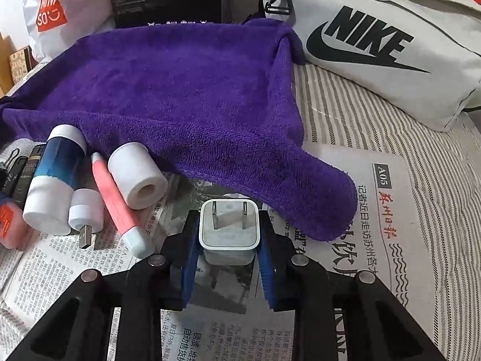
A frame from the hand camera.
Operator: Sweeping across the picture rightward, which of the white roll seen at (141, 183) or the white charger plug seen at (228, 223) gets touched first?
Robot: the white roll
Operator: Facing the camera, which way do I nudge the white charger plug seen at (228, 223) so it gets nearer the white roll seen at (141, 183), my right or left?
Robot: right
